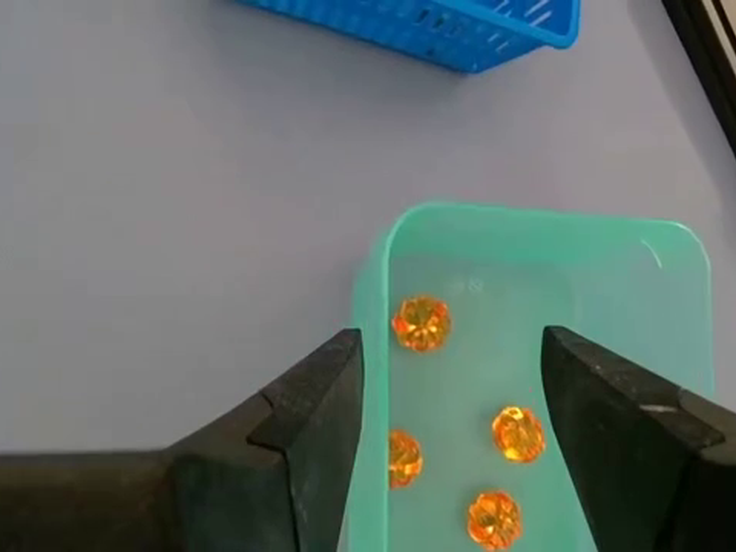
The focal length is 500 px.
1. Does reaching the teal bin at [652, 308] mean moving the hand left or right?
Right
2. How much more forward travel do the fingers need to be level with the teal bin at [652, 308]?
8.4 cm
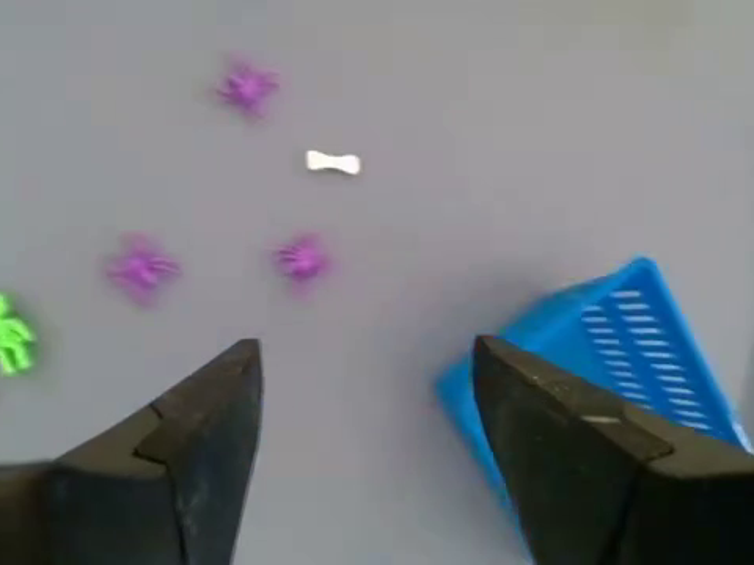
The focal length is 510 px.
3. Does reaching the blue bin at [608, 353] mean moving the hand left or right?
Right
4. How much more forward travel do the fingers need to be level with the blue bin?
14.7 cm
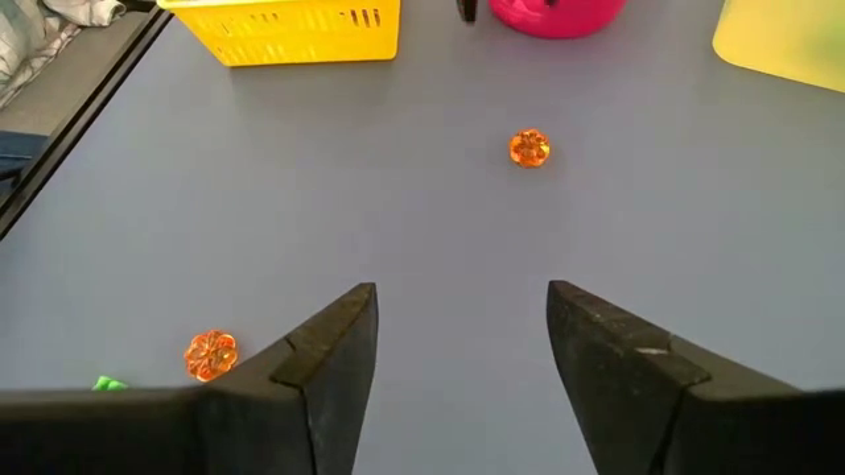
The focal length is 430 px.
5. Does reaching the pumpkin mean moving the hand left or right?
Right
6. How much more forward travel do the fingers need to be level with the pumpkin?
15.6 cm
